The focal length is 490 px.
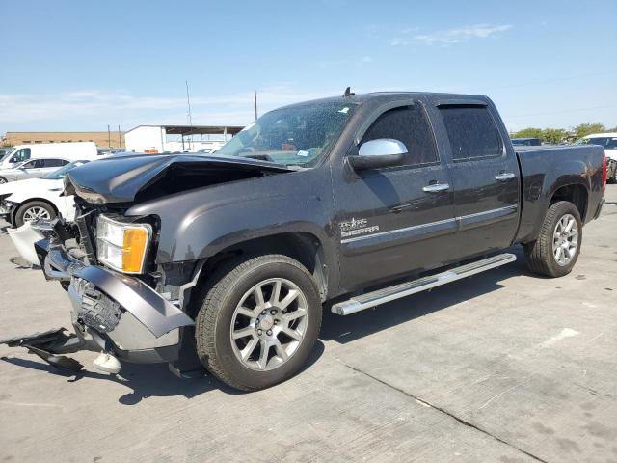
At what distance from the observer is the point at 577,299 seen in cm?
480

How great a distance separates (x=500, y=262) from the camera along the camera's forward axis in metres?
4.64

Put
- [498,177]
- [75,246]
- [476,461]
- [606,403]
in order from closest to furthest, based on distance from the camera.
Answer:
[476,461] < [606,403] < [75,246] < [498,177]

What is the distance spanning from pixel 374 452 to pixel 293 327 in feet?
3.55

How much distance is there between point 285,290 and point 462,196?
6.15ft

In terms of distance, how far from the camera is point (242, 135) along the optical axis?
4594mm

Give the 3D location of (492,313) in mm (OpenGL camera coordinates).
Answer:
(1664, -747, -4477)

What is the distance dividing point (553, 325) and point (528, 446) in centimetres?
192

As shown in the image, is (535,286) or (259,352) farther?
(535,286)

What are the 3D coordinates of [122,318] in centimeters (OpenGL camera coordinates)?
(-100, -47, -267)

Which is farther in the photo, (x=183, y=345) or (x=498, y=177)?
(x=498, y=177)

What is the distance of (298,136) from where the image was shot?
393 cm

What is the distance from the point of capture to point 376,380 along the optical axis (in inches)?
130

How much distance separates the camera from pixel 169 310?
2.67 metres

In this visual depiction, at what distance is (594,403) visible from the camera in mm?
2902

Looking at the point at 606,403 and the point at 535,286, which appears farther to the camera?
the point at 535,286

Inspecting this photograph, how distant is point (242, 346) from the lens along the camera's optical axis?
3201 millimetres

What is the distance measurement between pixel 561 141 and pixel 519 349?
37660mm

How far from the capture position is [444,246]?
418cm

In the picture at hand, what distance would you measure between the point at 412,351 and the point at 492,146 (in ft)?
7.16

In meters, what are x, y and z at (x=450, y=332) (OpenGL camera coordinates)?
(1.18, -0.83, -4.08)

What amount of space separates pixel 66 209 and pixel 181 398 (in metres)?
8.45

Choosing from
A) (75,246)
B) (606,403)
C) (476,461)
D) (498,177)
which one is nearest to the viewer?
(476,461)
